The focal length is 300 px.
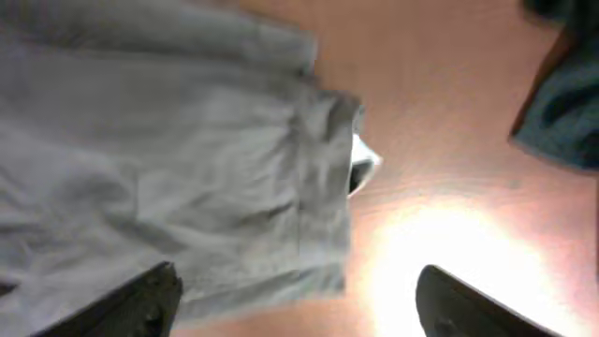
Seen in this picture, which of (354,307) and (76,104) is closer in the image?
(76,104)

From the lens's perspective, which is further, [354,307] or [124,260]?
[354,307]

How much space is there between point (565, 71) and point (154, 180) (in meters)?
0.419

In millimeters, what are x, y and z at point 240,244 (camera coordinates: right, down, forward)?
(-60, 82, 321)

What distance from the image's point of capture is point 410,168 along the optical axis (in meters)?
0.318

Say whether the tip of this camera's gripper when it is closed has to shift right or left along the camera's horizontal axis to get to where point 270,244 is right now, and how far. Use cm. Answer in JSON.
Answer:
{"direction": "left", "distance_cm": 2.7}

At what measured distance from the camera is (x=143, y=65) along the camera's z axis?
0.984 feet

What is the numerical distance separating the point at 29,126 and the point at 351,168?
0.325 metres

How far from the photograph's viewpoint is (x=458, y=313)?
2.80 inches

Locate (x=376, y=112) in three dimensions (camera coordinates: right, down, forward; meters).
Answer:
(0.082, -0.056, 0.310)

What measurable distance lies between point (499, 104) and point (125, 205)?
39.8 cm

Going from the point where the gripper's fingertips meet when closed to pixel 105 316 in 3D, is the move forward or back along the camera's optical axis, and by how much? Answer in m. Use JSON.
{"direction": "back", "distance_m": 0.035}

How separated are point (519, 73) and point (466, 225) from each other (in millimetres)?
165

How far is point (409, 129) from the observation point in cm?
31.3

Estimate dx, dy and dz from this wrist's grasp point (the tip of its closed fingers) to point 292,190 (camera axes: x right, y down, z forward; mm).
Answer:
(-4, -11, 223)

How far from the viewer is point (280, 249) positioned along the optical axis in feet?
1.073

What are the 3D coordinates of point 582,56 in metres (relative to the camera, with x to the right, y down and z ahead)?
(0.271, -0.105, 0.286)

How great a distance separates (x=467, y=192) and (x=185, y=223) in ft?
0.984

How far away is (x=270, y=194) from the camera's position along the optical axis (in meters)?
0.318

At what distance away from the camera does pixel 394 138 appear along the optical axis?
313mm

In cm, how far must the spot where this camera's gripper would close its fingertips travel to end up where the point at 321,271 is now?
25.3

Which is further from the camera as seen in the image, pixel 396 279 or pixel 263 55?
pixel 396 279

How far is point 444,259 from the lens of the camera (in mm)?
334

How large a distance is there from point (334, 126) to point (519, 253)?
9.89 inches

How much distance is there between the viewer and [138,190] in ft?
1.009
